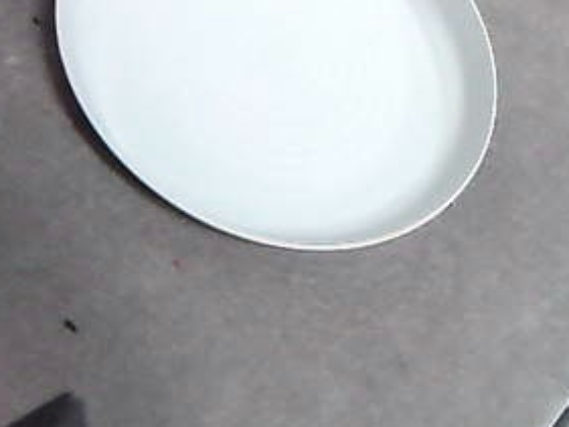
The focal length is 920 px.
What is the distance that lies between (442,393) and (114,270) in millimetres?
134

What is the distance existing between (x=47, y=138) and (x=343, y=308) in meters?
0.13

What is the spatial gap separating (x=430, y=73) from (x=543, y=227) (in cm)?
8.7

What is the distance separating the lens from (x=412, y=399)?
1.160 ft

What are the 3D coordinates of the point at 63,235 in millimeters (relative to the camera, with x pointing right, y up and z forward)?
(-78, -8, 339)

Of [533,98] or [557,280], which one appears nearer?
[557,280]

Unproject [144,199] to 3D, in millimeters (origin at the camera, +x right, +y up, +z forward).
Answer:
(-52, 5, 353)

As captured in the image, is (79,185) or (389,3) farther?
(389,3)

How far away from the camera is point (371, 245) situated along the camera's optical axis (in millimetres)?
374

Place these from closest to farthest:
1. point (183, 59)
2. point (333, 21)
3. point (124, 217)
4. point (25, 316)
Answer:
point (25, 316) < point (124, 217) < point (183, 59) < point (333, 21)

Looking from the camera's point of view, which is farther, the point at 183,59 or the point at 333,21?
the point at 333,21

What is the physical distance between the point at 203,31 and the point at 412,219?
116mm

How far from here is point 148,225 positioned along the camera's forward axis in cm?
35.0

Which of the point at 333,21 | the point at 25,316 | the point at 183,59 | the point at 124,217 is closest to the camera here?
the point at 25,316

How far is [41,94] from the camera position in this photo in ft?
1.17

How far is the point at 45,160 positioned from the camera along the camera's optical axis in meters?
0.35

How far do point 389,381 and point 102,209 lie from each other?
12.6cm

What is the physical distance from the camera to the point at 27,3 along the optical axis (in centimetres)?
37.1

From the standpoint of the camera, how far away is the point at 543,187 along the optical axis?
0.41m

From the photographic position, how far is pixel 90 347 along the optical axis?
327 millimetres

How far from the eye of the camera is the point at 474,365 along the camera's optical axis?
36.7 centimetres

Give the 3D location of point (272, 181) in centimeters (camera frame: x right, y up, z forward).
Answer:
(-0.5, 1.3, 36.8)

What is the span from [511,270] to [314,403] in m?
0.11
